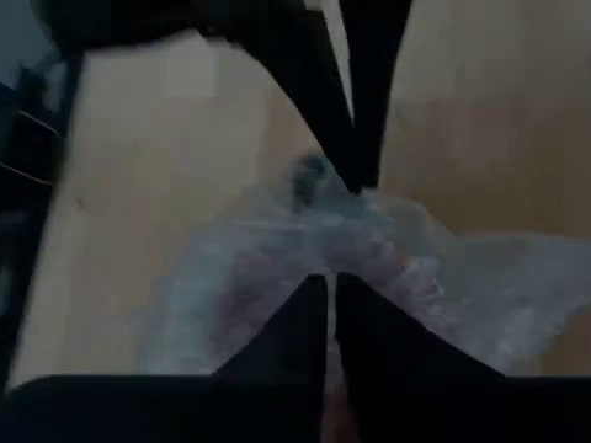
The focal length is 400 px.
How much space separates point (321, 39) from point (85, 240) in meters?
0.233

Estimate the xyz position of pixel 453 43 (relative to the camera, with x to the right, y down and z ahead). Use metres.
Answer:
(0.117, -0.132, 0.296)

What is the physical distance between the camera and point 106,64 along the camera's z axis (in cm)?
34.3

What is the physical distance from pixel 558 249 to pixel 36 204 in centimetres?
36.6

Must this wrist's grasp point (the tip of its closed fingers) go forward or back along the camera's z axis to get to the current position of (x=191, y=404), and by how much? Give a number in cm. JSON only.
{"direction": "back", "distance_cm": 7.6}

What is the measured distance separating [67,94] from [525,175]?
0.361 meters

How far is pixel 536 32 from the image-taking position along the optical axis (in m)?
0.288

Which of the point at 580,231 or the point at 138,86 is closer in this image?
the point at 580,231

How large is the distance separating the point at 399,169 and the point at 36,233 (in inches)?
10.75

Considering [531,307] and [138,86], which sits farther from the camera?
[138,86]

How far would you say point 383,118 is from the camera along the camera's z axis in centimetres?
14.5

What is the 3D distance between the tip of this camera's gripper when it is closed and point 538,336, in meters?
0.178

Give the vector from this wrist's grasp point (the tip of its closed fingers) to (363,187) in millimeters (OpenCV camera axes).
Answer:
(18, -32, 49)

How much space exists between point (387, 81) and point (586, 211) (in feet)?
0.605

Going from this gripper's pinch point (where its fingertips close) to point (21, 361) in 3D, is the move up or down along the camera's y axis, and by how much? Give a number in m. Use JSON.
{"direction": "down", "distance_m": 0.077}

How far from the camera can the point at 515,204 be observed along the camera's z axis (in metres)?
0.251

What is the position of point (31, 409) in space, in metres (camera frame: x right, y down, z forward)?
(-0.023, 0.016, 0.033)

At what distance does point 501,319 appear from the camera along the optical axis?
22.8cm

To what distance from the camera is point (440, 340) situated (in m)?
0.069

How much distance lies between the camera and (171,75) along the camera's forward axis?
32.7 centimetres

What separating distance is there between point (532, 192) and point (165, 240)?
0.244m

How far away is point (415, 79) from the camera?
0.954 feet

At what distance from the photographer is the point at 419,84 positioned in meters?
0.289

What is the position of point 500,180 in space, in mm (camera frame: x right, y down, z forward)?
(132, -27, 257)
